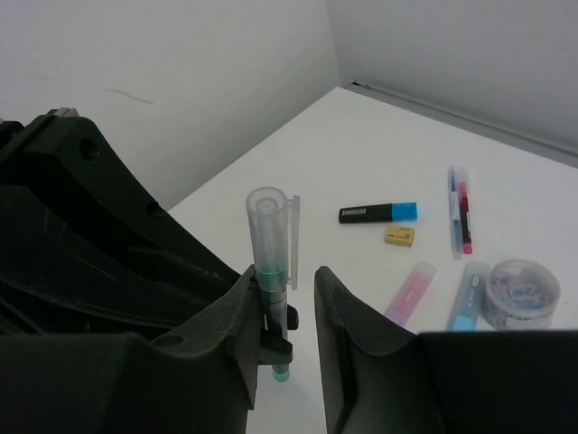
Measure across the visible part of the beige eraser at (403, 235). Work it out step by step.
Physical span ≈ 3.2 cm
Opposite edges: (387, 233), (413, 237)
Apparent span = √((413 − 387)² + (237 − 233)²) = 26 px
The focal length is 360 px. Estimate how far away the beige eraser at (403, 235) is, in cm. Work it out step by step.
Distance = focal length × physical span / apparent span = 360 × 3.2 / 26 = 44.3 cm
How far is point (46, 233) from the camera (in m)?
0.103
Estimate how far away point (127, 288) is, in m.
0.121
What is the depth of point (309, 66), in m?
0.783
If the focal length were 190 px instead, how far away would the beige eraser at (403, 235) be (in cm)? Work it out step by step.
Distance = focal length × physical span / apparent span = 190 × 3.2 / 26 = 23.4 cm
